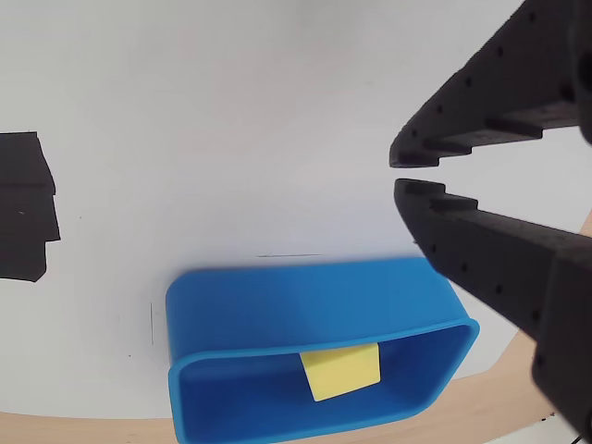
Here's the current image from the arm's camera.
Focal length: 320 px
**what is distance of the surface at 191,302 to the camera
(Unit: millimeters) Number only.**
281

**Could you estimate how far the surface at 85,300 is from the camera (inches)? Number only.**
11.8

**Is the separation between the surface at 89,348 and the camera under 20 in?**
Yes

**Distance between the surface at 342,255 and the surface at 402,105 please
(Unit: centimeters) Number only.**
14.5

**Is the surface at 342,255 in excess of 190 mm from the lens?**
Yes

